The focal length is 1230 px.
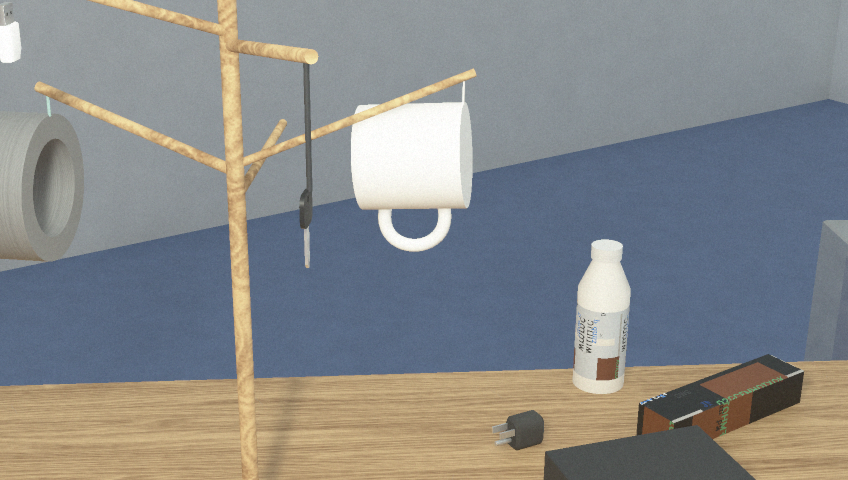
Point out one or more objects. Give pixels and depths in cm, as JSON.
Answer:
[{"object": "bottle", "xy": [602, 321], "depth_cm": 119.5}, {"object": "USB stick", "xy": [9, 34], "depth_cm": 71.7}]

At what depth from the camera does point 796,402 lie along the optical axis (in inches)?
47.44

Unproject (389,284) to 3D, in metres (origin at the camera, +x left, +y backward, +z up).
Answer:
(0.086, -3.052, -0.110)

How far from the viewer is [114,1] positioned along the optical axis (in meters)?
0.765

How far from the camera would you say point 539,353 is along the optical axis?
8.870 ft

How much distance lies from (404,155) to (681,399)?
1.382 ft

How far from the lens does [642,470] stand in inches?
37.34

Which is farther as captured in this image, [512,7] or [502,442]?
[512,7]

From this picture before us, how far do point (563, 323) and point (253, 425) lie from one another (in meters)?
1.955

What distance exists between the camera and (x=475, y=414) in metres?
1.183

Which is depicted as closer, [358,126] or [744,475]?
[358,126]

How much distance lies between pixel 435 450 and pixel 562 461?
189mm

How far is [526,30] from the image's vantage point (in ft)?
12.556

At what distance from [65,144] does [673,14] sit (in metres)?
3.461

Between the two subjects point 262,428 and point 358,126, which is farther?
point 262,428

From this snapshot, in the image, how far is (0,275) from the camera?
3084mm

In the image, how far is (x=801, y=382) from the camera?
1199 mm

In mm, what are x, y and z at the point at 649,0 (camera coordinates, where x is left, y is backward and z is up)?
(-748, -4083, 795)
